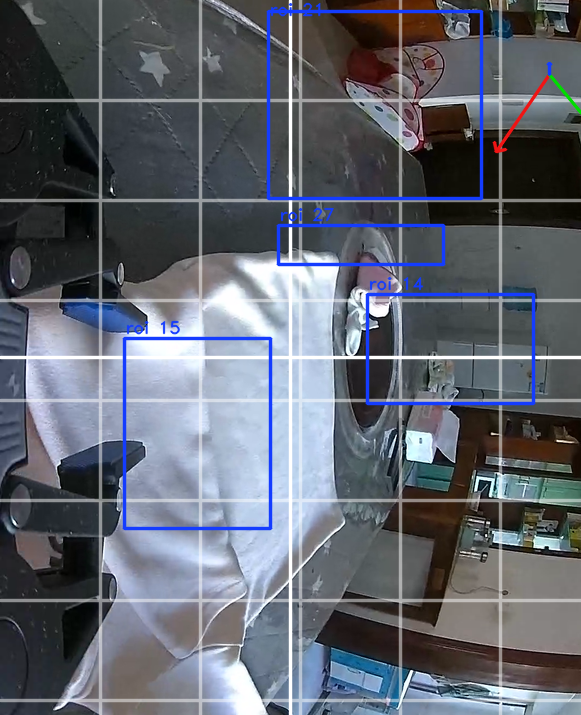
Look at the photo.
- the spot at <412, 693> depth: 268 cm
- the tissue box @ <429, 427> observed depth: 72 cm
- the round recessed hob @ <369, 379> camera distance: 54 cm
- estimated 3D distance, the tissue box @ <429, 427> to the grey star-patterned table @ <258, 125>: 60 cm
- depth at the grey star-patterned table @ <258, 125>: 28 cm
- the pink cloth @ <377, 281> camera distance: 46 cm
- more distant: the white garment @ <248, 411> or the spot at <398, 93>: the spot at <398, 93>
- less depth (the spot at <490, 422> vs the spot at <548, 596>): the spot at <548, 596>
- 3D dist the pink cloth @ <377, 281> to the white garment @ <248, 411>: 26 cm
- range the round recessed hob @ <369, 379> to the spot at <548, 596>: 238 cm
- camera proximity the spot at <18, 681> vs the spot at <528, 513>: the spot at <18, 681>
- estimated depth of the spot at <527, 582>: 193 cm
